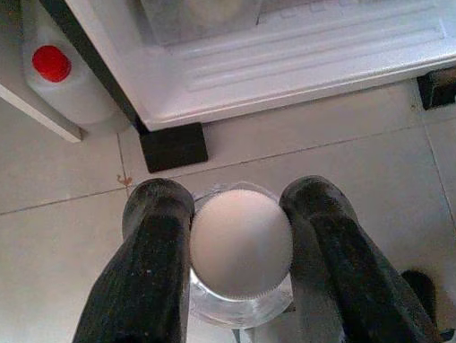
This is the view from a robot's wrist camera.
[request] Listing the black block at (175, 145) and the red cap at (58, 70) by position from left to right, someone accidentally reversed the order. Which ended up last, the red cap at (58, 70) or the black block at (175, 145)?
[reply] the red cap
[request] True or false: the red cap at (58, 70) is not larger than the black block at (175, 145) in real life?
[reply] true
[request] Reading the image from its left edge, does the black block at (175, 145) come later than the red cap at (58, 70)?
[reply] yes
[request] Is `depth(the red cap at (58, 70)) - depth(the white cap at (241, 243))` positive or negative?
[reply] positive
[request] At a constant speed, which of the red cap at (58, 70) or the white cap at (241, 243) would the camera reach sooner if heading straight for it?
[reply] the white cap
